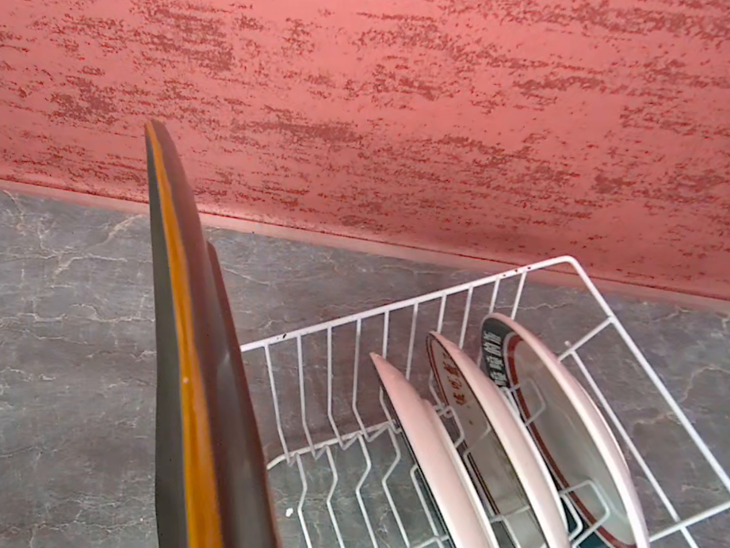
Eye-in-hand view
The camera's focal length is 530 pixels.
(1) What's the as-the-crow-flies distance from point (203, 329) to point (441, 433) (metres)?
Solution: ~0.265 meters
(2) From where this photo was taken, how far away is point (441, 433) (metres)?
Solution: ~0.334 meters
(3) Which is closest to the camera between point (357, 469) and point (644, 159)?
Solution: point (357, 469)
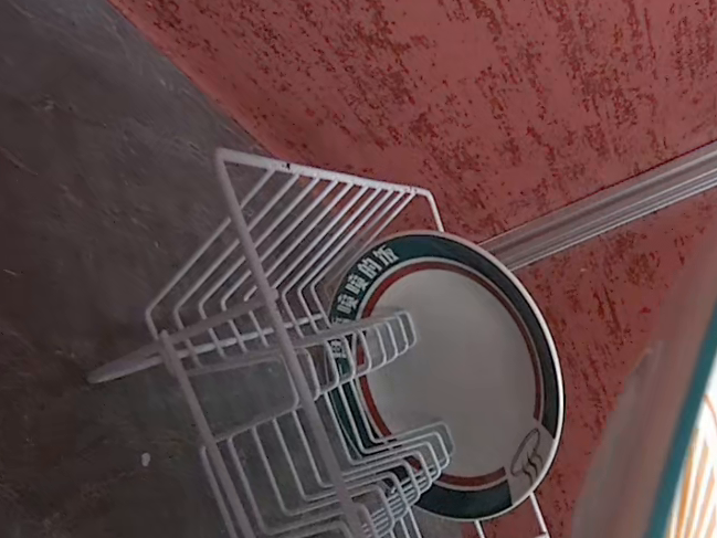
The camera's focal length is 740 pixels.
(4) What's the as-the-crow-flies distance from point (25, 435) to point (412, 115) (metres)?
Solution: ~0.453 meters
(5) From where this photo was taken, how far away is point (148, 524) (metres)?
Solution: ~0.366 meters
(6) Which is closest to the camera between point (101, 124) and point (35, 485)?
Solution: point (35, 485)
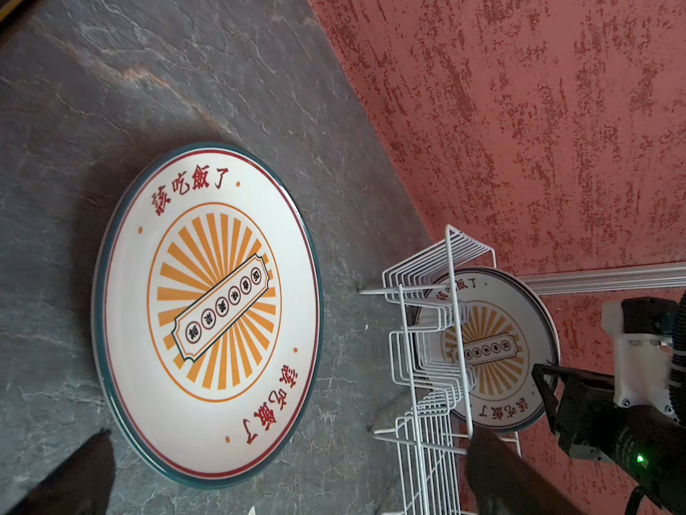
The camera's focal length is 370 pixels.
(7) What's the as-the-crow-flies distance from point (233, 287) to point (341, 380) (metres)?
Solution: ~0.182 meters
(8) From where this photo was taken, how far away is point (227, 507) (metres)?
Solution: ~0.242 meters
(9) Which is closest to the camera between point (233, 287) and point (367, 505)?
Solution: point (233, 287)
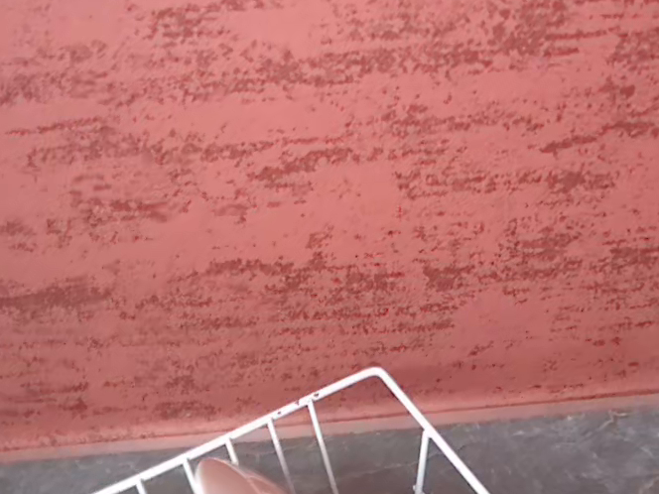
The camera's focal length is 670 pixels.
(10) What's the as-the-crow-flies distance from point (547, 125) to point (597, 156) (metres)?
Solution: ~0.044 meters
(11) From where this photo was taken, how far away is point (547, 125) (metres)?
Solution: ~0.438 meters
(12) Which is closest to the camera between point (193, 297) and point (497, 74)?
Solution: point (497, 74)
